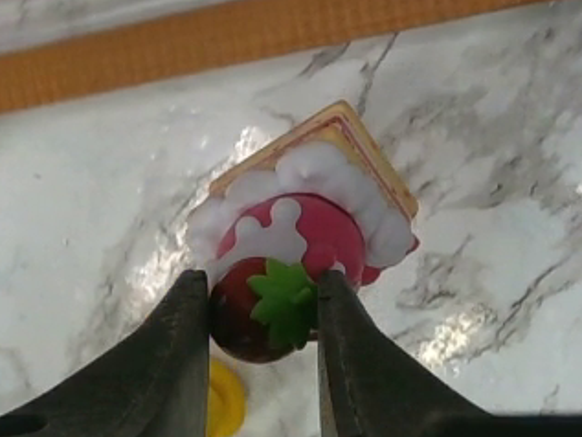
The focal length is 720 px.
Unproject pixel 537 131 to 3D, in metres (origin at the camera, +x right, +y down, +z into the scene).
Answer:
(0.083, -0.029, 0.242)

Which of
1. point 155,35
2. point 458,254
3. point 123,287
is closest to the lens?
point 155,35

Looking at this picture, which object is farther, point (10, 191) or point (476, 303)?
point (10, 191)

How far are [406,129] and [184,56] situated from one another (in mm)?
79

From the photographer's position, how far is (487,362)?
10.29 inches

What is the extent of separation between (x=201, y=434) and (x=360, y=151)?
0.085m

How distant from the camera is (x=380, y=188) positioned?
0.178 meters

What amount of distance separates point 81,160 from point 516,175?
16.0 cm

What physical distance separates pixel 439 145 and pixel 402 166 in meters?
0.014

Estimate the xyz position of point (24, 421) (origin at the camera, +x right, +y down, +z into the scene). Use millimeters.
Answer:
(-28, 22, 78)

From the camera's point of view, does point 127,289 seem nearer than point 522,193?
No

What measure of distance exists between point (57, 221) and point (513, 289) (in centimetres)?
17.3

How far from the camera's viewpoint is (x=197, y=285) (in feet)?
0.447

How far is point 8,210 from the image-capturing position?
0.932ft

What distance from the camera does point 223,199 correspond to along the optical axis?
173 mm

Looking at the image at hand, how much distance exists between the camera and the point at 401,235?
17.7 cm

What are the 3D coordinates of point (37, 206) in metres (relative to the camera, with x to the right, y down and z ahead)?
(-0.099, -0.005, 0.281)

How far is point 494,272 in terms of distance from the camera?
0.254 meters

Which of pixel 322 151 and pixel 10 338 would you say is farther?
pixel 10 338

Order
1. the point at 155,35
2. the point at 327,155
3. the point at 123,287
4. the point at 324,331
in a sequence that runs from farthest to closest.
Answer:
the point at 123,287, the point at 155,35, the point at 327,155, the point at 324,331

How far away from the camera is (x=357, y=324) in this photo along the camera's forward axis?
11.3cm

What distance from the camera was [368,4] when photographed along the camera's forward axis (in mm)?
219
